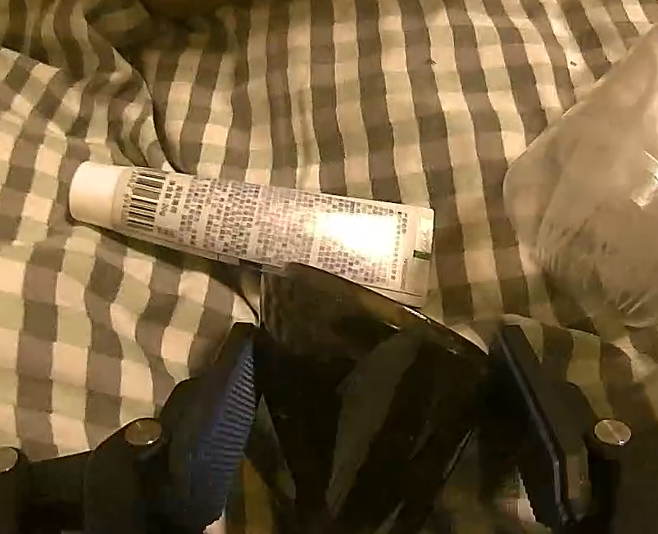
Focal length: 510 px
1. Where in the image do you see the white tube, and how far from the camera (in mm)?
(248, 220), 146 mm
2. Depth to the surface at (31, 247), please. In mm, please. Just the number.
125
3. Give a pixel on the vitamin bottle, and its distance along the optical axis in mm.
vitamin bottle not found
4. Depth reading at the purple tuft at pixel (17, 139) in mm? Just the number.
not in frame
